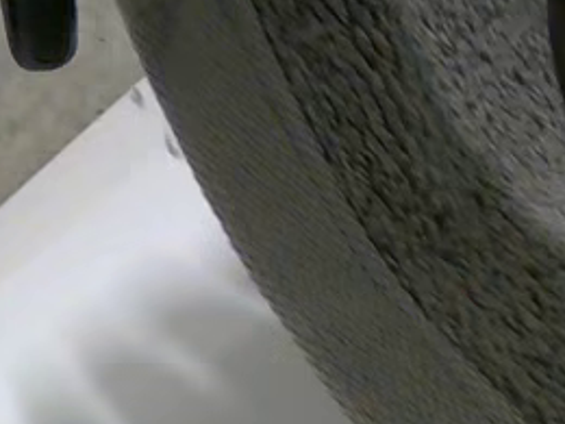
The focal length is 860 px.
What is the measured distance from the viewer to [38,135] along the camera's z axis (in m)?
0.517

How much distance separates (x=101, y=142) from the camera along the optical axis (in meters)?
0.483

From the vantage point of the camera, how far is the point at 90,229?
0.383m

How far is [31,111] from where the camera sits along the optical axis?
51.4cm
